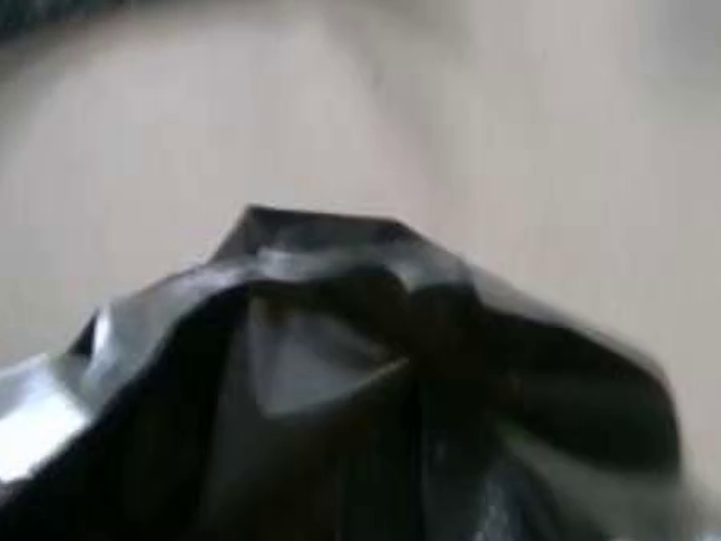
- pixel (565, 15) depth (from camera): 35 cm
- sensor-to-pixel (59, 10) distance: 37 cm
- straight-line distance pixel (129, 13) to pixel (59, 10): 3 cm
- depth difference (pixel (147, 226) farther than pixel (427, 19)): 6 cm
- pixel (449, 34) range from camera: 36 cm
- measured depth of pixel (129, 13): 38 cm
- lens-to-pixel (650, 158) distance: 37 cm
